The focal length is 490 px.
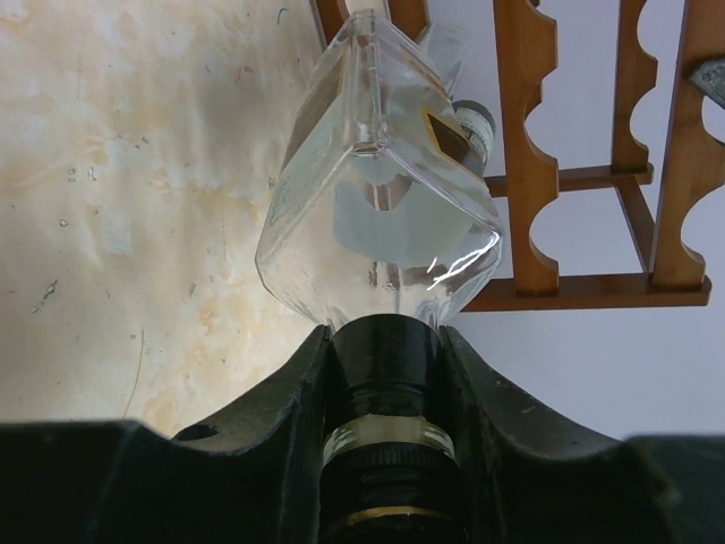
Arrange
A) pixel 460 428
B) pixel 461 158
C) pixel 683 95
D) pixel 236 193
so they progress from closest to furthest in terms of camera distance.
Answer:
1. pixel 460 428
2. pixel 461 158
3. pixel 236 193
4. pixel 683 95

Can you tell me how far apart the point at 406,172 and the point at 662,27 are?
0.703 meters

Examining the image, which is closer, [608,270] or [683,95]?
[683,95]

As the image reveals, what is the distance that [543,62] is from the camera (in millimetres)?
297

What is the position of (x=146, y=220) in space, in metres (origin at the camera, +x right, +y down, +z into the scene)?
(-0.076, -0.018, 0.176)

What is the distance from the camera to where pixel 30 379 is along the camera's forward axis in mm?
134

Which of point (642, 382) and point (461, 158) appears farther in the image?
point (642, 382)

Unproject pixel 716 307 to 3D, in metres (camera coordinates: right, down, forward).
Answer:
(0.507, 0.051, 0.668)

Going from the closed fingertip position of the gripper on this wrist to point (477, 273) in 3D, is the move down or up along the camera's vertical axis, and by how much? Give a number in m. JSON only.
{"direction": "up", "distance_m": 0.019}

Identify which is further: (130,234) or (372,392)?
(130,234)

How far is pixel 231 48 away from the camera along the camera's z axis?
23.3 cm

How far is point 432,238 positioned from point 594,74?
2.179 ft

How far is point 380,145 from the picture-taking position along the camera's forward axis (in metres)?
0.133

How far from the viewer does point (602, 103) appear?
0.670 metres

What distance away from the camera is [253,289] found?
0.241 m

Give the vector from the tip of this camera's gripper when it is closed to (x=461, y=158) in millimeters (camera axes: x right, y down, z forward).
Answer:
(26, -58, 16)

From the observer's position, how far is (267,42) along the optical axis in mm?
265

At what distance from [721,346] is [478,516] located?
2.536 feet

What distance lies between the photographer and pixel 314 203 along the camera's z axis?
5.34 inches

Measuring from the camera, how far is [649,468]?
0.037 m

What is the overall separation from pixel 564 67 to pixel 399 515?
2.409 feet

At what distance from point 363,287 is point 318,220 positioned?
0.022 metres

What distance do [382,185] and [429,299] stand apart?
37 millimetres

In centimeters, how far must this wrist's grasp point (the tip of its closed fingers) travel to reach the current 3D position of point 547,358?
67.2

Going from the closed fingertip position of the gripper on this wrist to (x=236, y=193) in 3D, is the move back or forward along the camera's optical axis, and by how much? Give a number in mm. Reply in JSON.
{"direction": "forward", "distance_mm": 82}

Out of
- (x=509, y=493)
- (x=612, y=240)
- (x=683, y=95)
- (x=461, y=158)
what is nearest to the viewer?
(x=509, y=493)

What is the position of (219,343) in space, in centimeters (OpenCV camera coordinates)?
(-6.1, 3.1, 21.3)
